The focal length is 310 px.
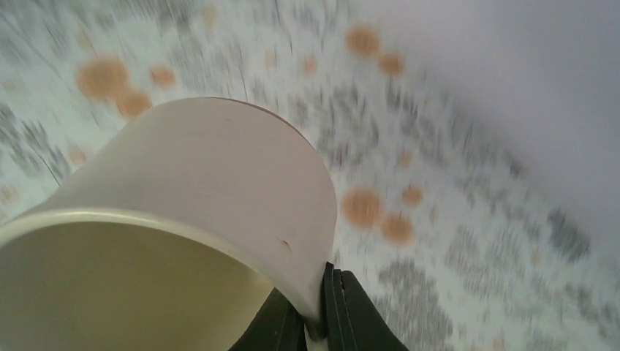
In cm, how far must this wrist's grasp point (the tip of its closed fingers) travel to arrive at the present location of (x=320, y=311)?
2.1

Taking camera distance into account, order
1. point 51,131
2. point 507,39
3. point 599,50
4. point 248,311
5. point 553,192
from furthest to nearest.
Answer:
1. point 553,192
2. point 51,131
3. point 507,39
4. point 599,50
5. point 248,311

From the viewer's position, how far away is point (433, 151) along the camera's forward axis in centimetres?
32.8

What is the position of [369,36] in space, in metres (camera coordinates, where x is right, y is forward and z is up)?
(0.064, 0.344, 0.155)

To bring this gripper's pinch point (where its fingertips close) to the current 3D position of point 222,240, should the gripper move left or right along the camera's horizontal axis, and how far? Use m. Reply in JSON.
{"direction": "left", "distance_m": 0.020}

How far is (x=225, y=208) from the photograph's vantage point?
70mm

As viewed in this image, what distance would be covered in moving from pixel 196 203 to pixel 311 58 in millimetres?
295

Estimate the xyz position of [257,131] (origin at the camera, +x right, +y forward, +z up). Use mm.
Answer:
(-17, 100, 15)

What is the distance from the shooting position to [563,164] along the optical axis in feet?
0.96

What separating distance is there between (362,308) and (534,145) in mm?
319

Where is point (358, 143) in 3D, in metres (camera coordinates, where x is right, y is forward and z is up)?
(0.048, 0.320, 0.035)

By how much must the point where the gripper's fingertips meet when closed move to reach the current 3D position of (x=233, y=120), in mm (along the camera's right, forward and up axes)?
(-26, 4, 52)

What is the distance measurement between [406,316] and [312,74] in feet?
0.84

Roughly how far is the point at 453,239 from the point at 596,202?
134 mm

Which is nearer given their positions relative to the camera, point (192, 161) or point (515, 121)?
point (192, 161)

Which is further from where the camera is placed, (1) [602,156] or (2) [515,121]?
(2) [515,121]

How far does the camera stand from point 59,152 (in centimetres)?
28.5

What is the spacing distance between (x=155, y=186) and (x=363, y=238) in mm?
255

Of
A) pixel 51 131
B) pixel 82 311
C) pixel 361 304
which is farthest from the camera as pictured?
pixel 51 131

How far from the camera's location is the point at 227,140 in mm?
89

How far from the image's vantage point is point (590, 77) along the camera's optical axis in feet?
0.74

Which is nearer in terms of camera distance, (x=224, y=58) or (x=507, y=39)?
(x=507, y=39)

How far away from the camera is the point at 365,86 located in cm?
33.2

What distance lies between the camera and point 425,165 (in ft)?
1.06

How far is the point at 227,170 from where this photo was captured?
0.08 metres

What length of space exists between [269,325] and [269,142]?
0.181ft

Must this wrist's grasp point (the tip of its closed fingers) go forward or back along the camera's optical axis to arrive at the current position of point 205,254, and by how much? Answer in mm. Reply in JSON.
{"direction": "forward", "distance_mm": 48}
